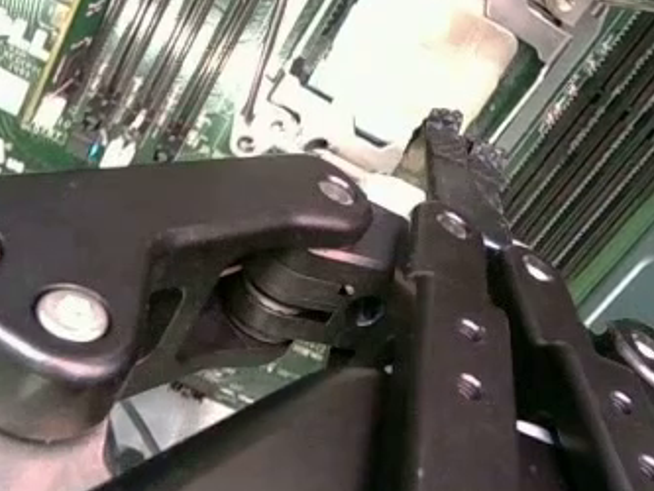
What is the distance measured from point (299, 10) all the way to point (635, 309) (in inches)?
5.10

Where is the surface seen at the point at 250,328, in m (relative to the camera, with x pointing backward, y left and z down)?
(-0.109, 0.010, 0.012)

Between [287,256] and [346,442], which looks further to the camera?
[287,256]

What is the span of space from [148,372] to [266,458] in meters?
0.031

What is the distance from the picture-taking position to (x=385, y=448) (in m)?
0.075

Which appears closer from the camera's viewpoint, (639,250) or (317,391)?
(317,391)

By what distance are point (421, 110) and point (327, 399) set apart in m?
0.141

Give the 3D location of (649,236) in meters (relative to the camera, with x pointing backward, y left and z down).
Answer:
(-0.233, -0.099, -0.003)

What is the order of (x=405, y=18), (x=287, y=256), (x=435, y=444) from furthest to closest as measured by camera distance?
(x=405, y=18) → (x=287, y=256) → (x=435, y=444)

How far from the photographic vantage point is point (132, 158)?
0.213 meters

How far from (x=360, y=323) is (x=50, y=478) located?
2.15 inches

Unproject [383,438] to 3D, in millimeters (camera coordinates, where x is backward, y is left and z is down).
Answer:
(-78, -6, 19)

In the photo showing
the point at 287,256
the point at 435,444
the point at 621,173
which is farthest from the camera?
the point at 621,173

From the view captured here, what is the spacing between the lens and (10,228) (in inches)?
3.01

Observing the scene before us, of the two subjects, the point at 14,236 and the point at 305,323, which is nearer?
the point at 14,236

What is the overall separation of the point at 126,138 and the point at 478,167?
4.13 inches

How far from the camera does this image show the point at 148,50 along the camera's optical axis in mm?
211

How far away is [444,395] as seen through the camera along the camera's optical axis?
78 mm

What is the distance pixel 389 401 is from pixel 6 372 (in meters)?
0.038

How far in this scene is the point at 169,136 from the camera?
0.222 metres

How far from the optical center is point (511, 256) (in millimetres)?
124

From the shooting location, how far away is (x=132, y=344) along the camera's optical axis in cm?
7.2

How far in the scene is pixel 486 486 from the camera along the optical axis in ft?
0.226
